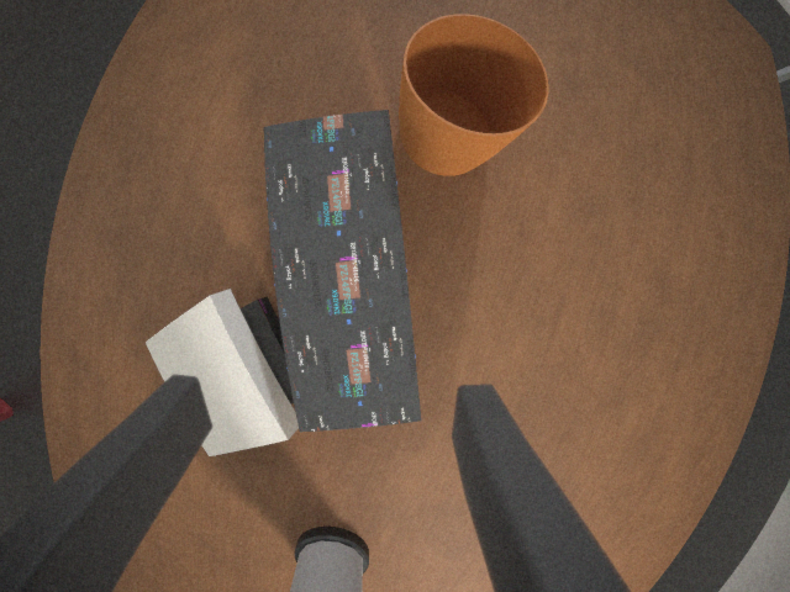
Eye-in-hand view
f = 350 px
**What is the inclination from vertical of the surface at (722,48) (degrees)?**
90°

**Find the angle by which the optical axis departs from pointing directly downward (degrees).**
6°

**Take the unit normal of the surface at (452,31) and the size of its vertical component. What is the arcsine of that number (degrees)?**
0°

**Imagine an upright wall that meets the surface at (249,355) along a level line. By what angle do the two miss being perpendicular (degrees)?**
72°

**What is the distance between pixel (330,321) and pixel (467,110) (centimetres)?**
24 centimeters

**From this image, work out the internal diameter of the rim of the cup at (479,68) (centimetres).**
10 centimeters

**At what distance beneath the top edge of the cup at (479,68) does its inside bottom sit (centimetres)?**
12 centimeters

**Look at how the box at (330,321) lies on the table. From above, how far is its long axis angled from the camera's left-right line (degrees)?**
84°

